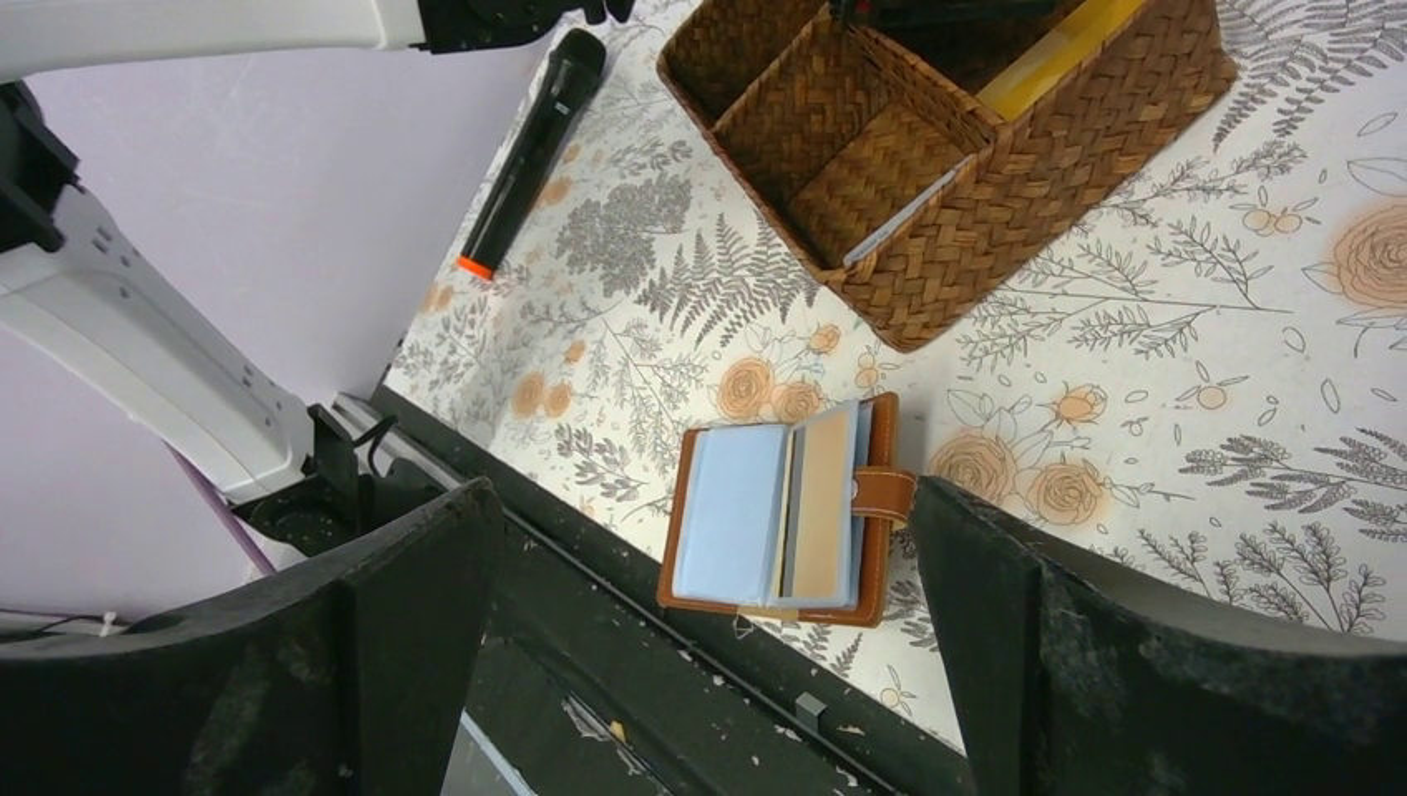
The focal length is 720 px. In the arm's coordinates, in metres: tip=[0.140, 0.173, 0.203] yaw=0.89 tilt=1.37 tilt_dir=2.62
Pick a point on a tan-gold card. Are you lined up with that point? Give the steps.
Tan-gold card: at (822, 506)
Where the gripper would land if lowered straight down: (1017, 615)
Error right in the picture: about -0.071 m
Error up in the picture: about 0.053 m
Picture right, in the arm's axes = (cos(yaw), sin(yaw)) = (cos(0.89), sin(0.89)) = (0.629, 0.777)
Picture up, in the arm's axes = (-sin(yaw), cos(yaw)) = (-0.777, 0.629)
Move = error right * picture right + error up * picture up = -0.071 * (0.629, 0.777) + 0.053 * (-0.777, 0.629) = (-0.086, -0.022) m
New position = tip + move = (0.140, 0.173) + (-0.086, -0.022) = (0.054, 0.151) m
Distance to move = sqrt((-0.086)^2 + (-0.022)^2) = 0.089 m
Lined up (within 0.02 m)? 0.089 >= 0.02, so no
